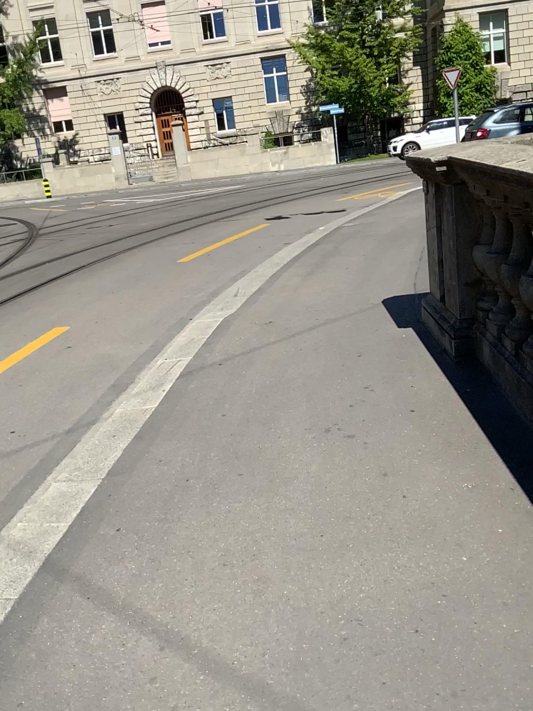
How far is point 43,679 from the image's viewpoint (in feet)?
6.29

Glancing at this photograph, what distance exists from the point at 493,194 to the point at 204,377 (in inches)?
72.9

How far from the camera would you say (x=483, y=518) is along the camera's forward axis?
233 centimetres

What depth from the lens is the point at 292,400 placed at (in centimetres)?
351

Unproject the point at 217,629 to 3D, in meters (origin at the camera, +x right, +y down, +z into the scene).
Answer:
(-0.14, 0.78, 2.00)

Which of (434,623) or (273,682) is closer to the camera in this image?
(273,682)

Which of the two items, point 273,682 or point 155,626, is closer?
point 273,682

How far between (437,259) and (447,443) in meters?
1.33

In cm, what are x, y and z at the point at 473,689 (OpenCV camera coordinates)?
(49, 79, 167)

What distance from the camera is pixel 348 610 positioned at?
78.6 inches

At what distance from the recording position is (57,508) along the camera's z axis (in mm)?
2791

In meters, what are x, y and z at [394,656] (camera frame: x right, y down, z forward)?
(0.33, 0.77, 1.81)

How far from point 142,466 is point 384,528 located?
3.83 feet

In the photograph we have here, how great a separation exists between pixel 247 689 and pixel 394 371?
224cm

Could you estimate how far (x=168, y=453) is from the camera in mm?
3137

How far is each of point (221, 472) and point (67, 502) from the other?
634 millimetres

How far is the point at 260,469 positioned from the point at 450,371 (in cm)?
133

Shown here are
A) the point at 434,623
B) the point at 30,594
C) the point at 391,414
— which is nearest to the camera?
the point at 434,623

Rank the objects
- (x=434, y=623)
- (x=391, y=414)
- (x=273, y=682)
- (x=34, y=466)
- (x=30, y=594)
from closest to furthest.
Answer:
(x=273, y=682), (x=434, y=623), (x=30, y=594), (x=391, y=414), (x=34, y=466)

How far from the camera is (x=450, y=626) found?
1874mm

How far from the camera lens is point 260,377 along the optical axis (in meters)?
3.86

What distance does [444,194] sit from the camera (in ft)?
11.8
